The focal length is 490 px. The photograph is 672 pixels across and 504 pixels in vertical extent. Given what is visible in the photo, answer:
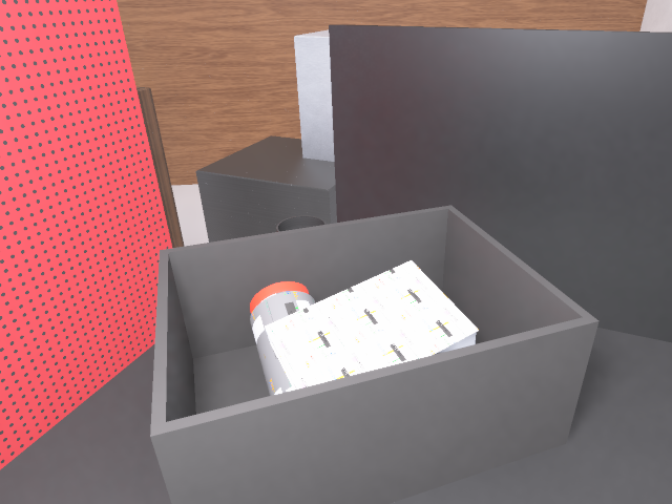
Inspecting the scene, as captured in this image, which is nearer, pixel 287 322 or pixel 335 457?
pixel 335 457

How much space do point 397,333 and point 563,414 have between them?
7.90 inches

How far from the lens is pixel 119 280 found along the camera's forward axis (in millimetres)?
948

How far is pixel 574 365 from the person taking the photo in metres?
0.472

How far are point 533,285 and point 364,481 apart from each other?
0.886 ft

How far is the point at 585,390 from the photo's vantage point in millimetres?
601

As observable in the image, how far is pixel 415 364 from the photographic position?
1.352 ft

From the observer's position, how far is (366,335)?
49.7 centimetres

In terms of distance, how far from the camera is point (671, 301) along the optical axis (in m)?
0.985

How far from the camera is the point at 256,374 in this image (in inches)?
25.82

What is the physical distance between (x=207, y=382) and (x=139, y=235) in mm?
436

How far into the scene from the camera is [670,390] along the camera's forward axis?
0.592m

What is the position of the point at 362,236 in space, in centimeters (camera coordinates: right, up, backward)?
(3.8, 2.1, -67.6)

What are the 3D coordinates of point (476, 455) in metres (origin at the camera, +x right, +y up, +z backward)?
(0.144, -0.208, -0.491)

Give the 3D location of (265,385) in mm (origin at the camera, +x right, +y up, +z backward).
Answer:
(-90, -172, -636)

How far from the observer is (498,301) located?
60.4cm

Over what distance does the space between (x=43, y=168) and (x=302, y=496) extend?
0.636 meters

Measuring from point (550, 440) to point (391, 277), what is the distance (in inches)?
9.81

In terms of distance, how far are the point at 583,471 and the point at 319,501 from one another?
0.280 metres
